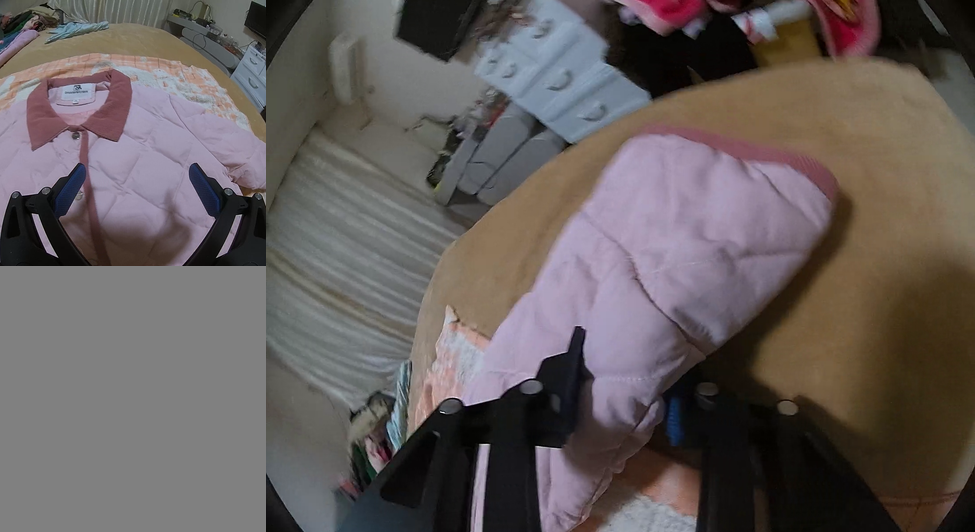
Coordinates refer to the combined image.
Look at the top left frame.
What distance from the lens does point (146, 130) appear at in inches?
8.44

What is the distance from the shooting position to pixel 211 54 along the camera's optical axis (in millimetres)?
1110

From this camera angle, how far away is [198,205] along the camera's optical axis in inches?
5.79

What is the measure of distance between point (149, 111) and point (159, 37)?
88.1 centimetres

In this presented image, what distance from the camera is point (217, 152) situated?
0.618ft

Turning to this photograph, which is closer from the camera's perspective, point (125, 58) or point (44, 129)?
point (44, 129)

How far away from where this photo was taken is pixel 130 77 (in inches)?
13.04

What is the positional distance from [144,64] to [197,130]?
0.953 ft

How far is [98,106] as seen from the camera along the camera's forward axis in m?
0.241

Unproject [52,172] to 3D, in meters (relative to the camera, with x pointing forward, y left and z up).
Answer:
(0.150, 0.118, -0.057)

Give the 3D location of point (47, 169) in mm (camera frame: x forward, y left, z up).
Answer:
(150, 127, -54)

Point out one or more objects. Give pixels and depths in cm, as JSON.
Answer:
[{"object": "pink jacket", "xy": [136, 143], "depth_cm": 19.9}, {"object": "bed", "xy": [157, 41], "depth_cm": 64.8}]

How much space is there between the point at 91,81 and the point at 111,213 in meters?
0.269

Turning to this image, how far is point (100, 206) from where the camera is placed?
139mm

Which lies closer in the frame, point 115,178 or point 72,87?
point 115,178

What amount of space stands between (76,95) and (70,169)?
0.522 ft

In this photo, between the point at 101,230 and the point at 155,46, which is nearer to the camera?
the point at 101,230

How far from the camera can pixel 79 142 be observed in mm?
185
